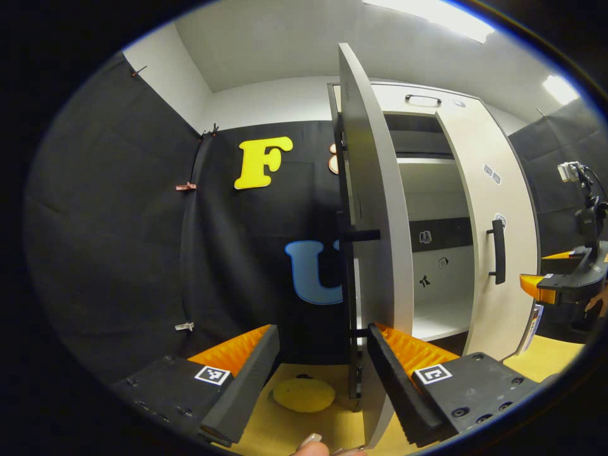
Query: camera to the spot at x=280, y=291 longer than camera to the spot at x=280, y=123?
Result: No
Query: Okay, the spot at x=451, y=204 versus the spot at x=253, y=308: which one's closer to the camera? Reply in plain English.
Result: Checking the spot at x=451, y=204 against the spot at x=253, y=308, the one with less depth is the spot at x=451, y=204.
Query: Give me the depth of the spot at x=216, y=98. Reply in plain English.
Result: The spot at x=216, y=98 has a depth from the camera of 1214 millimetres.
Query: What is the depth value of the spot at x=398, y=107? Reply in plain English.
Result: The distance from the camera to the spot at x=398, y=107 is 402 millimetres.
